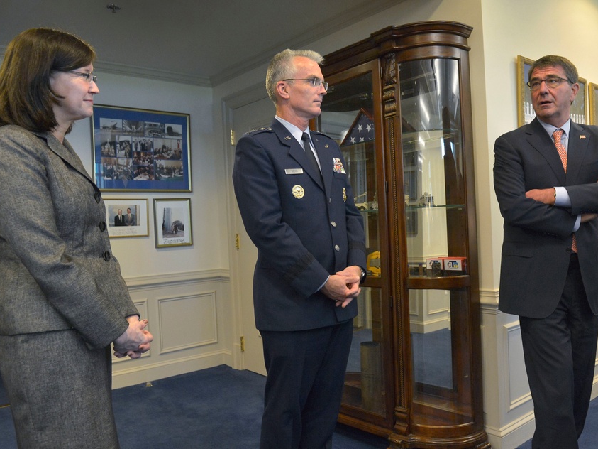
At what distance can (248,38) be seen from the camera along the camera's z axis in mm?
3643

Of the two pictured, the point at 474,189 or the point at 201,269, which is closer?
the point at 474,189

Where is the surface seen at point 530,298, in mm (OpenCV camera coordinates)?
(872, 277, 1940)

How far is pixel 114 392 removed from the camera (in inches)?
156

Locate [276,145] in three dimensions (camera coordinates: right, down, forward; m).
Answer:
(-0.08, -0.27, 1.78)

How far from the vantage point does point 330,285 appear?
5.50 feet

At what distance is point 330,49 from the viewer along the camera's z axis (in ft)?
11.2

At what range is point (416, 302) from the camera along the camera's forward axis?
2.59m

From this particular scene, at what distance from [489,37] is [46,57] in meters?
2.10

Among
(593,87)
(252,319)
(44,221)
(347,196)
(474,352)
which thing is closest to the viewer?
(44,221)

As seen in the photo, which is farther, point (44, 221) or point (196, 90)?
point (196, 90)

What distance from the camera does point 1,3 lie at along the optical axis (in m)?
2.94

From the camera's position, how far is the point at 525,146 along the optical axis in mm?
2028

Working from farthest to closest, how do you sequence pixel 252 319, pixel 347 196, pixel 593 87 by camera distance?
pixel 252 319
pixel 593 87
pixel 347 196

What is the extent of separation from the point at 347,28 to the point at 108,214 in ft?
7.49

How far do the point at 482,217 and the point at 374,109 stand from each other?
30.3 inches

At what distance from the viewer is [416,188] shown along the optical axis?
102 inches

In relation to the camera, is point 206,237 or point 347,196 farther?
point 206,237

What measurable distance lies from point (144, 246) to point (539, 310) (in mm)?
3163

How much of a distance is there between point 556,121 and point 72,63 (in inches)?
68.7

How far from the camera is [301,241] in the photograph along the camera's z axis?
174cm

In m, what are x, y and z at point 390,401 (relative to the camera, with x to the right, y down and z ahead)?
(0.46, 0.89, 2.61)

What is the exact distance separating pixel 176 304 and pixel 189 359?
480 millimetres
